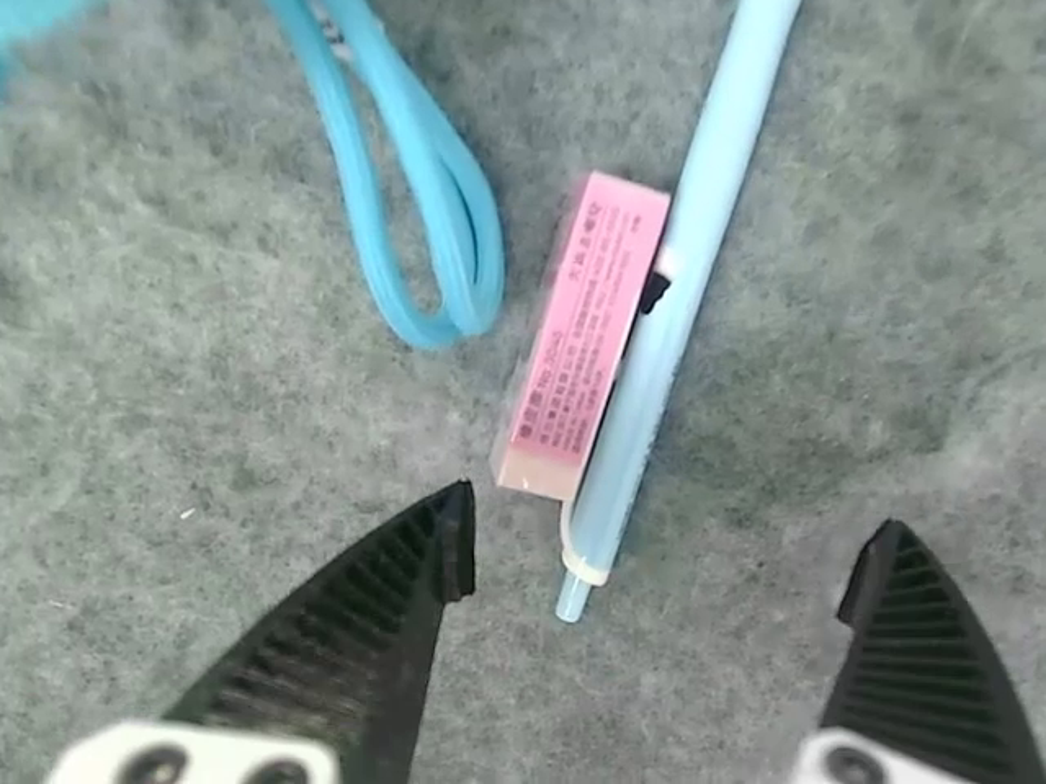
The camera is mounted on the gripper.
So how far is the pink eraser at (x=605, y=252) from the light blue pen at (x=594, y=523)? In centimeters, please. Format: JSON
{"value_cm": 5.3}
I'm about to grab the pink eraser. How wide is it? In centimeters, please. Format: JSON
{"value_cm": 1.7}
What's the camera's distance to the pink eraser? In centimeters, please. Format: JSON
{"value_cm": 13.2}
